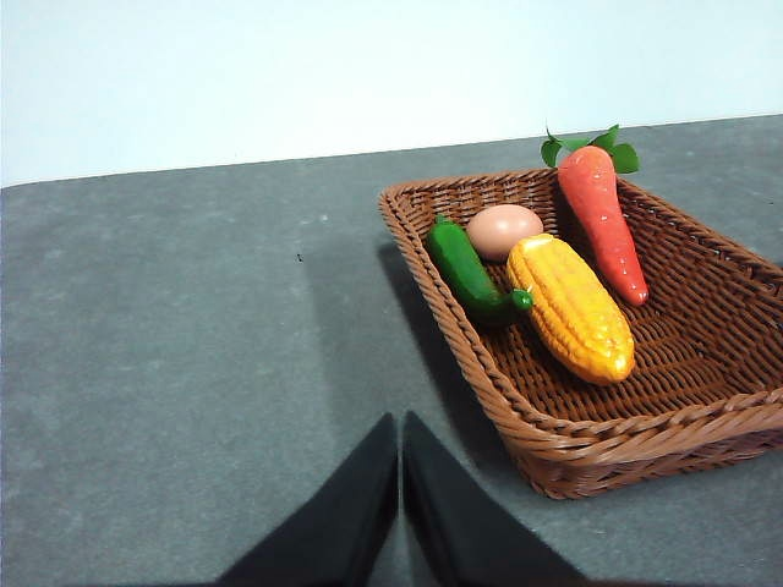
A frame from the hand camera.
> Which of these two is closer to the gripper's fingertips: the brown wicker basket at 710,417 or the green pepper?
brown wicker basket
> which is closer to the gripper fingertips, the corn or the peach egg-like ball?
corn
> left or right: the carrot position relative to gripper in the image?
right
> If the robot picked up the brown wicker basket at 710,417, which way would it have to carry it in the image to reach the carrot, down or up?
up
> Against the carrot, is the brown wicker basket at 710,417 farther from or nearer to the camera? Reply farther or closer.
closer
